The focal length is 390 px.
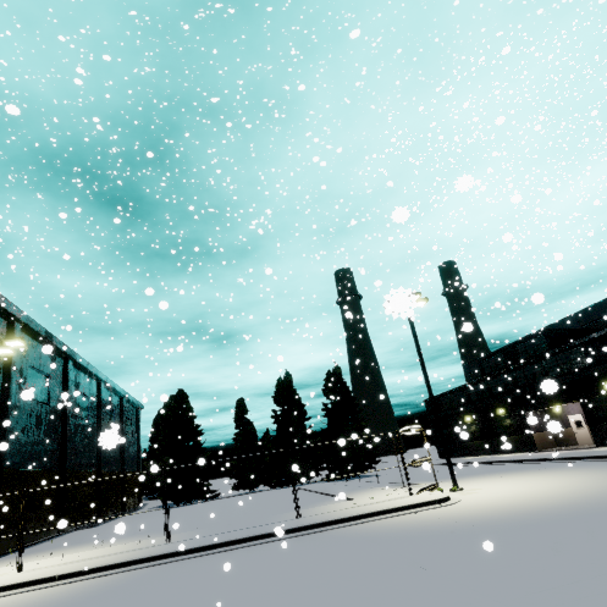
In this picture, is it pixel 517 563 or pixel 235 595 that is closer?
pixel 517 563

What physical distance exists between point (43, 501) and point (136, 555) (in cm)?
2142

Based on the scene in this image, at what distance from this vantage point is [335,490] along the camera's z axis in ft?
90.6

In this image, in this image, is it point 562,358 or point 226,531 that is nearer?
point 226,531

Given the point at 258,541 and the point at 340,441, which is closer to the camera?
the point at 340,441

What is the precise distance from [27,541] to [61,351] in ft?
49.6

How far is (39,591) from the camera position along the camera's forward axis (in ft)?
38.1

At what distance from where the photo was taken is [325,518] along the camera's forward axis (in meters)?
15.3

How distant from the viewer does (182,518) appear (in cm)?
2700

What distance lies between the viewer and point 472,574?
727cm

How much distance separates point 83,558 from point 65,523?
11158mm

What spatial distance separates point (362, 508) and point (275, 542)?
4.66 meters

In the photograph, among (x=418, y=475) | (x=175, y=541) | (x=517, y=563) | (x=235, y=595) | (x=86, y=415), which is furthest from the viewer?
(x=86, y=415)

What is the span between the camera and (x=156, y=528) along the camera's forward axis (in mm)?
23351

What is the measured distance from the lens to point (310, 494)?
29.8m

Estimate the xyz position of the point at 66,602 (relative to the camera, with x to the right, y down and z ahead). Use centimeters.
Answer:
(-644, 817, 985)

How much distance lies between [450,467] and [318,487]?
17.2 metres

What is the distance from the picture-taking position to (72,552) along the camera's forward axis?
18.5 metres

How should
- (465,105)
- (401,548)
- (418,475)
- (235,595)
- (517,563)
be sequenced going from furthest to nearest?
(418,475), (401,548), (235,595), (517,563), (465,105)

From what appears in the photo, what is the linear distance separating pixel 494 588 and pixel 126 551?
14.7 metres

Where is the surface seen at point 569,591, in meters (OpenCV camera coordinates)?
(4.15, 4.54, 5.88)

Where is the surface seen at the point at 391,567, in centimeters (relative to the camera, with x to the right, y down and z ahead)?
(199, 606, 851)

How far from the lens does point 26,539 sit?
25836 millimetres
